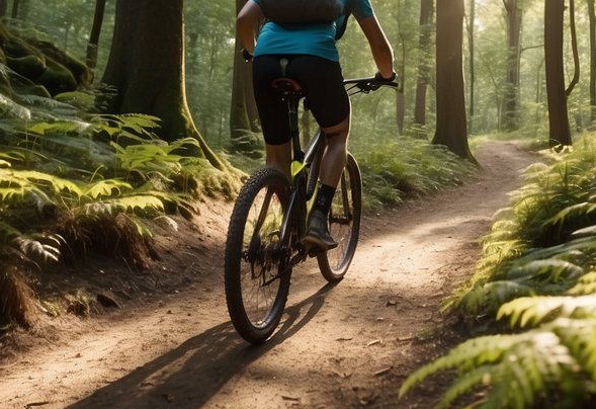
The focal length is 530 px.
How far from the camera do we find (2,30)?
6631mm

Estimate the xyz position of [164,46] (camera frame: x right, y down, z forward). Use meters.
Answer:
(-1.66, -2.04, 6.83)

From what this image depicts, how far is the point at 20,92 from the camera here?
20.1 feet

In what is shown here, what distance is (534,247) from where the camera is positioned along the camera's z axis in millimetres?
3919

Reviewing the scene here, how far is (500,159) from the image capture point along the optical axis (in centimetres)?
1524

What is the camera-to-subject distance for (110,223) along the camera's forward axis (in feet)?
14.7

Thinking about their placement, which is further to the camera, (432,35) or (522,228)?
(432,35)

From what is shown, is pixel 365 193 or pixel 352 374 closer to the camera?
pixel 352 374

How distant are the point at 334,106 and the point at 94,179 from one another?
2.36m

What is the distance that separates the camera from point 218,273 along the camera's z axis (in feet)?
16.5

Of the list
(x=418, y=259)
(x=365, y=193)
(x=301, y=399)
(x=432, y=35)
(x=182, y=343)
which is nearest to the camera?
(x=301, y=399)

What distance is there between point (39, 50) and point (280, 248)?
5470 millimetres

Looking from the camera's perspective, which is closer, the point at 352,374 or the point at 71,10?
the point at 352,374

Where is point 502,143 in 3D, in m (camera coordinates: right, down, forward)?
(8.52, -2.56, 20.97)

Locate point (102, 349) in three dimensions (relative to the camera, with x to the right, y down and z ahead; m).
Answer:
(-1.15, 0.86, 3.44)

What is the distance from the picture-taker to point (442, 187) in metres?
9.99

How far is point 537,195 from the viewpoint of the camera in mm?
4488

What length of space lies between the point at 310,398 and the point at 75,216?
2567 mm

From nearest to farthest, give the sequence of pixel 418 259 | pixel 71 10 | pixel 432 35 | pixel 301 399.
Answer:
pixel 301 399 → pixel 418 259 → pixel 432 35 → pixel 71 10

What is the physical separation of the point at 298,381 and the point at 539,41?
4479 centimetres

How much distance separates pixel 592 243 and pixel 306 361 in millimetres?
1725

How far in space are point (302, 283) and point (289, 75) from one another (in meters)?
1.86

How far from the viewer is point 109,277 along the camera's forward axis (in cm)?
435
